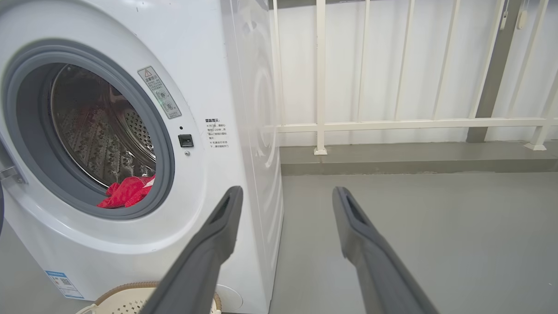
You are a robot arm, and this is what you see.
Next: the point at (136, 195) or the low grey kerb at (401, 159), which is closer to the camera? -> the point at (136, 195)
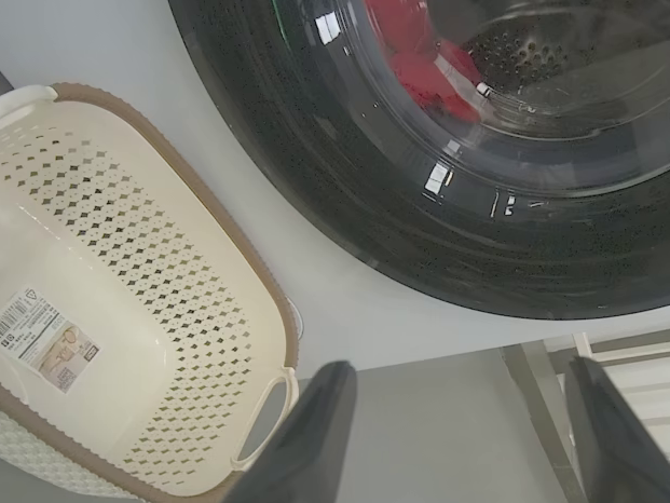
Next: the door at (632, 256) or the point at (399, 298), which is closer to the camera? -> the door at (632, 256)
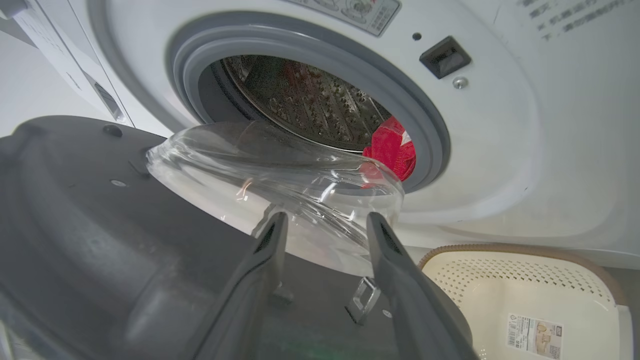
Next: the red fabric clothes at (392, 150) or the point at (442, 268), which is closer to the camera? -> the red fabric clothes at (392, 150)
